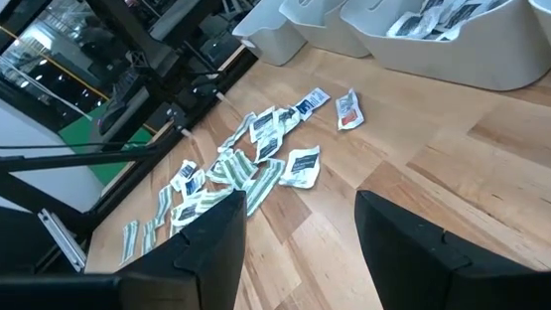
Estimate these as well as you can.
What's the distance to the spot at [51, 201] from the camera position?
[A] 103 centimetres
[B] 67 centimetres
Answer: [B] 67 centimetres
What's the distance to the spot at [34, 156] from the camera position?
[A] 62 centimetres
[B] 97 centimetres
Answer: [A] 62 centimetres
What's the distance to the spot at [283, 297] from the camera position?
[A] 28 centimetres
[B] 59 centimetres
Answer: [A] 28 centimetres
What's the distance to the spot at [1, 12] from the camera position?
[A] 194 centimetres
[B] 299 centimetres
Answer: [B] 299 centimetres
